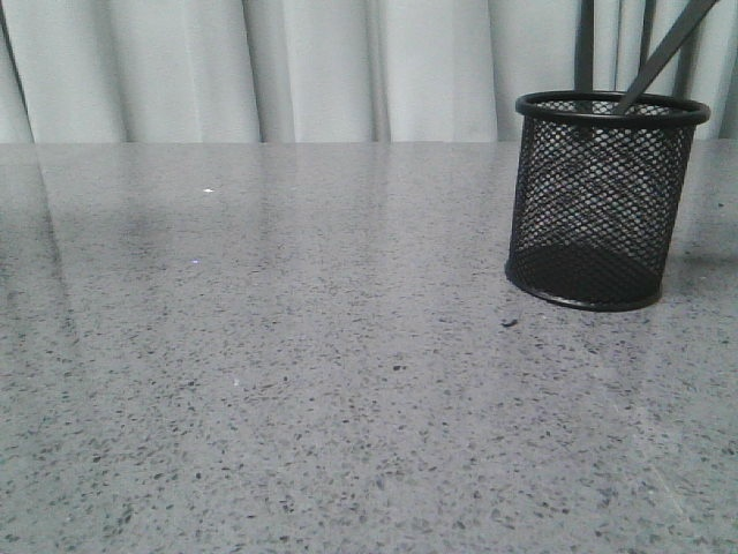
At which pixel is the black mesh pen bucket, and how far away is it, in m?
(599, 173), 0.261 m
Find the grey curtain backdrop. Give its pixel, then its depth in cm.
(72, 70), 63.7 cm
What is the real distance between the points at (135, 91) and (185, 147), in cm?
8.7
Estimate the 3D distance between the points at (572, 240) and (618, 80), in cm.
47.5
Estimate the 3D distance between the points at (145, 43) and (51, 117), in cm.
13.9
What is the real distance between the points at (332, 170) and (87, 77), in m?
0.294
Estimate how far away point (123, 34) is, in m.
0.673
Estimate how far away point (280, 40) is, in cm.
66.1
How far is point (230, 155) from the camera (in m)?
0.677
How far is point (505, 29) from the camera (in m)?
0.675
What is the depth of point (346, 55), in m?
0.639
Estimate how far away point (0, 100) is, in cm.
64.9
